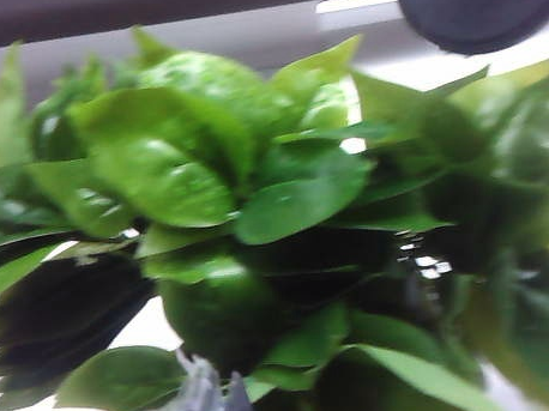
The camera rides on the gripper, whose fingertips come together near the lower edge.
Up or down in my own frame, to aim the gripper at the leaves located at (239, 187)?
down

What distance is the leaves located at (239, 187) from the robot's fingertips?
4.7 in

